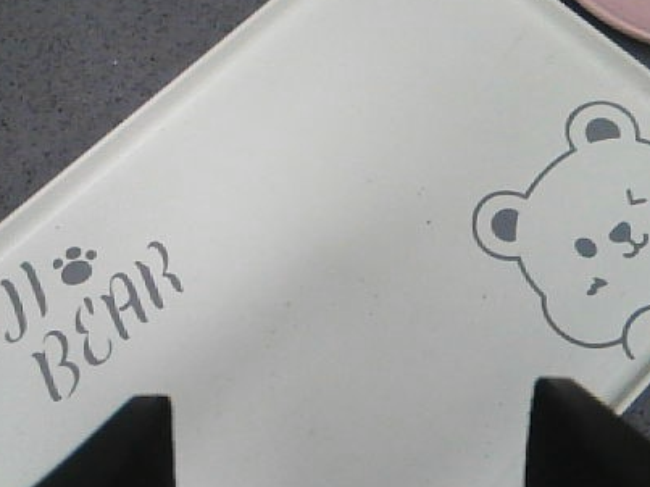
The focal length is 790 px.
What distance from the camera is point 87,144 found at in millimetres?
420

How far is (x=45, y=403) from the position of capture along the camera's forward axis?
374 mm

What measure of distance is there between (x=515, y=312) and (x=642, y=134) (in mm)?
112

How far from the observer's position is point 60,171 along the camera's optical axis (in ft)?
1.367

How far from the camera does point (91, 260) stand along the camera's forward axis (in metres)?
0.394

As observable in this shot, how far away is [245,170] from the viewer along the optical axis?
1.321 feet

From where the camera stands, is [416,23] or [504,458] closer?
[504,458]

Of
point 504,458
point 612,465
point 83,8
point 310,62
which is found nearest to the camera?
point 612,465

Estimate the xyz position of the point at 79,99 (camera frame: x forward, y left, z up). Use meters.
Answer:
(0.431, 0.131, 0.077)

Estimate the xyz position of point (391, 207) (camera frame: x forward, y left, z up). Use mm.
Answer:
(390, -32, 18)

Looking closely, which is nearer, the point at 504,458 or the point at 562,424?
the point at 562,424

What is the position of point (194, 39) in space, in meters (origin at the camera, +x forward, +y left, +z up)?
(0.436, 0.071, 0.111)

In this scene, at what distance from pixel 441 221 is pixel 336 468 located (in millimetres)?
126

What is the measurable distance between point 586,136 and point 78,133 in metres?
0.261

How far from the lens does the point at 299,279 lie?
382mm

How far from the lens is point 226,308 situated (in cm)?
38.1

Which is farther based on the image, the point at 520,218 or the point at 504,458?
the point at 520,218

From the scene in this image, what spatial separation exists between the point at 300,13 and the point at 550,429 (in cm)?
35.6

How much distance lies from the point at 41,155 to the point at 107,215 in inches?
2.15

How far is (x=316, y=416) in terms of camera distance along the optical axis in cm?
36.0

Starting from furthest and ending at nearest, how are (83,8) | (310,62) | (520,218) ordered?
(83,8) > (310,62) > (520,218)

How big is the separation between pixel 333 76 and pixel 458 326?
0.479 ft

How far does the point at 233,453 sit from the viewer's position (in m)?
0.358
